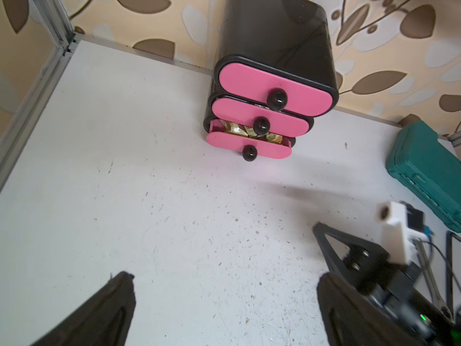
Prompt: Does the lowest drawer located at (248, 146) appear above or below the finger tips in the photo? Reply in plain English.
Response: The lowest drawer located at (248, 146) appears above the finger tips in the photo.

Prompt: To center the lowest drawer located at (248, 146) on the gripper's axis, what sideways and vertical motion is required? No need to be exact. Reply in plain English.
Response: In the end effector's frame, pointing the fingers straight at the lowest drawer located at (248, 146) calls for a shift of 4 centimeters to the right and 4 centimeters down.

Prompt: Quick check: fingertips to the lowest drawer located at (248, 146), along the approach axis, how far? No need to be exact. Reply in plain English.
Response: The forward offset of the lowest drawer located at (248, 146) from the gripper's fingertips along the gripper's pointing direction is 30 centimeters.

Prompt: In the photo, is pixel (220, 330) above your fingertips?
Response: No.

